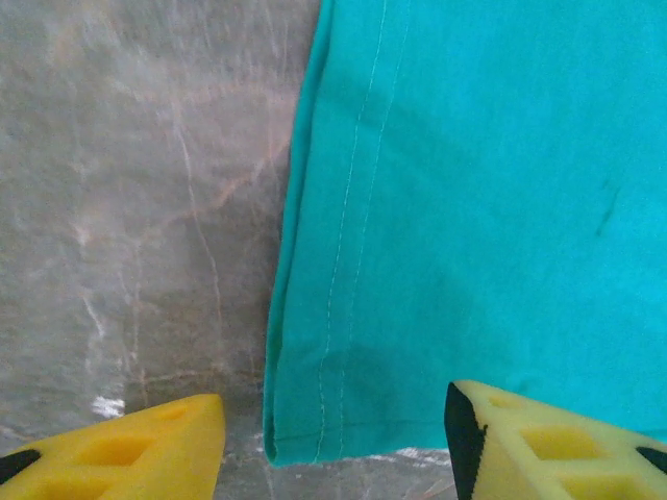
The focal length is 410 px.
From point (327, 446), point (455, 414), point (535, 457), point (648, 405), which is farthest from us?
point (648, 405)

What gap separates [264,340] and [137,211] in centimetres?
4.3

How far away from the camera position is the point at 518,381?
11.7 centimetres

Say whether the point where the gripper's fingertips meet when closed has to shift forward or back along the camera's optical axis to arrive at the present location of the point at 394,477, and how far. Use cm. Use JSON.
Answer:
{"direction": "forward", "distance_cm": 2.1}

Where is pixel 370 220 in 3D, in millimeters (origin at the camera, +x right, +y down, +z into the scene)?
(11, -8, 103)

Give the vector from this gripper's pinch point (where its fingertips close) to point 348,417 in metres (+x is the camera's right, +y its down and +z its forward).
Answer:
(0.004, 0.009, 0.013)

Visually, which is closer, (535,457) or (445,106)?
(535,457)

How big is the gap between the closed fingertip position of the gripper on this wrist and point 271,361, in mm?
19

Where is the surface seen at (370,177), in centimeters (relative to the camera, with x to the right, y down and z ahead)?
(1.0, -1.8, 10.2)

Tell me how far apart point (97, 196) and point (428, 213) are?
0.260 ft

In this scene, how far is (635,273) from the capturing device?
0.396 ft

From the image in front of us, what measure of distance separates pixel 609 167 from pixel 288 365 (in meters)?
0.105

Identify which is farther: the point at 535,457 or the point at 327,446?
the point at 327,446

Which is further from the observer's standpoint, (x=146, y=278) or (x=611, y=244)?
(x=611, y=244)

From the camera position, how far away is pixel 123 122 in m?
0.091

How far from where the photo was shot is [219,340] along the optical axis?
10.0cm

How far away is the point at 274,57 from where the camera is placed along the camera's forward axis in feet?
0.315

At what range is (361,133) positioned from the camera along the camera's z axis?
100 mm

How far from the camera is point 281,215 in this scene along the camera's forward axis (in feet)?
0.329

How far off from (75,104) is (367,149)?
66 millimetres

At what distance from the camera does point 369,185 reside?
102mm

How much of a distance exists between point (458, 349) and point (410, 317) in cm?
1.7

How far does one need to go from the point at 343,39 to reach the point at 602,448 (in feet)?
0.316

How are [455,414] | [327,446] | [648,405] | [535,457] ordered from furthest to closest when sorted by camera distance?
[648,405], [327,446], [455,414], [535,457]

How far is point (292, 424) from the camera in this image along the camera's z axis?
0.338ft

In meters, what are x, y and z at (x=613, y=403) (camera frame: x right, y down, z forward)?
(0.087, 0.047, 0.124)

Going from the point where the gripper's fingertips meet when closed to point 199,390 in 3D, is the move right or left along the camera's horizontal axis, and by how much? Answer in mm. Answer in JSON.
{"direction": "left", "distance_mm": 33}
